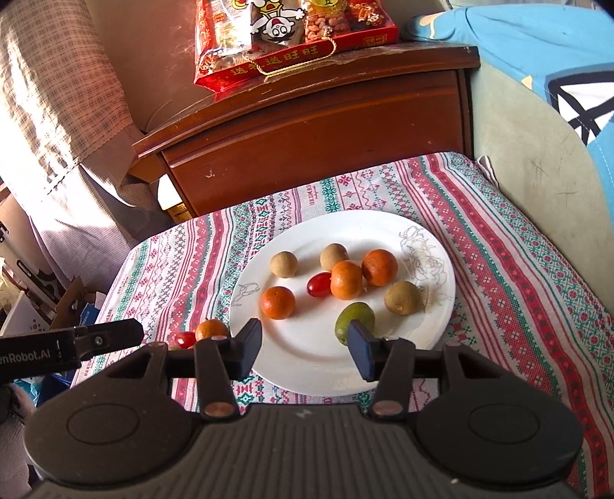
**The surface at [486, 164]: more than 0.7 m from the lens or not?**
No.

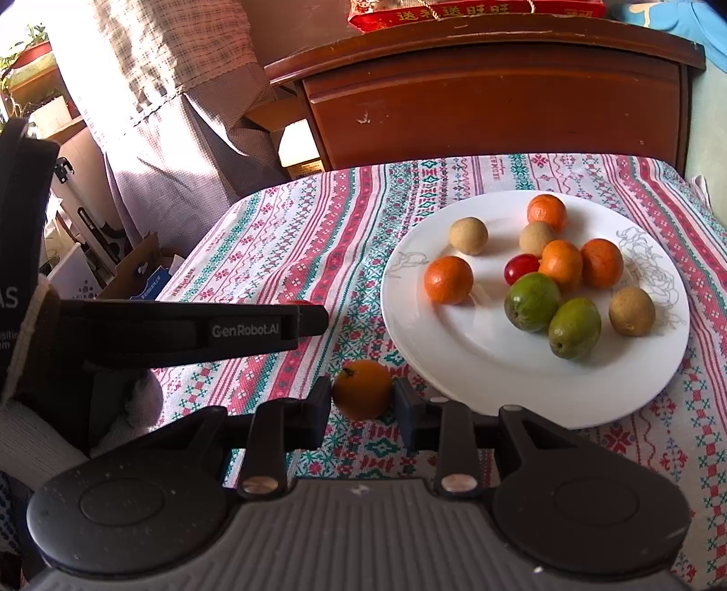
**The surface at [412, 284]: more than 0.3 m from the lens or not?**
No.

